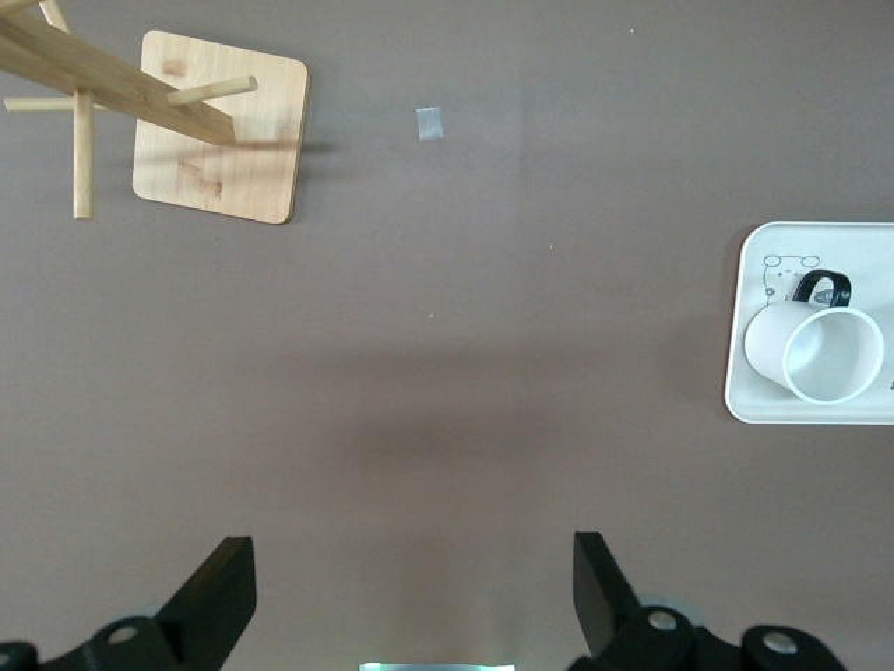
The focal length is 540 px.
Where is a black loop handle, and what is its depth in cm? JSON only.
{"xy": [840, 283], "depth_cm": 54.7}
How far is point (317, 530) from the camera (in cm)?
63.1
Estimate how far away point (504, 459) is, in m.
0.612
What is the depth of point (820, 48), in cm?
52.6
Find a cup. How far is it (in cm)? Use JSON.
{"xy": [824, 352], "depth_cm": 57.7}
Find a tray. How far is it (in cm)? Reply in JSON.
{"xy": [780, 250], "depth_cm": 56.5}
